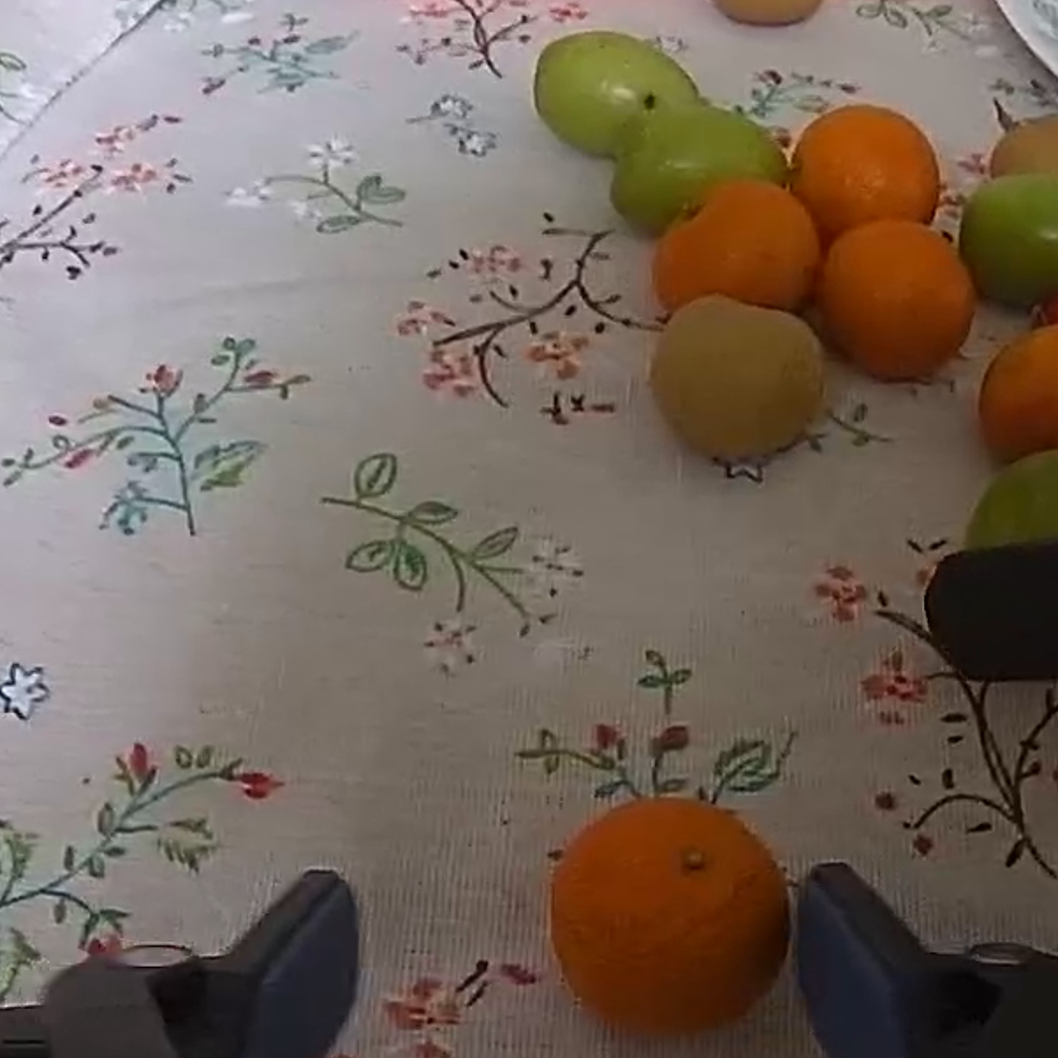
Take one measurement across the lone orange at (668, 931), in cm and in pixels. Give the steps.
Real size ~ 3.1 cm
Endpoints: (668, 796), (668, 1037)
Size in pixels = 1037 - 796 = 241 px
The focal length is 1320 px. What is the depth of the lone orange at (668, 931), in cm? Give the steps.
Distance from the camera = focal length * real size / size in pixels = 1320 * 3.1 / 241 = 17.0 cm
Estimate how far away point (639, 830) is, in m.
0.166
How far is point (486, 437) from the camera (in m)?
0.233
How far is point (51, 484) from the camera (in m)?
0.226
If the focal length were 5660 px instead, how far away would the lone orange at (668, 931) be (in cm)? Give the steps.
Distance from the camera = focal length * real size / size in pixels = 5660 * 3.1 / 241 = 72.8 cm
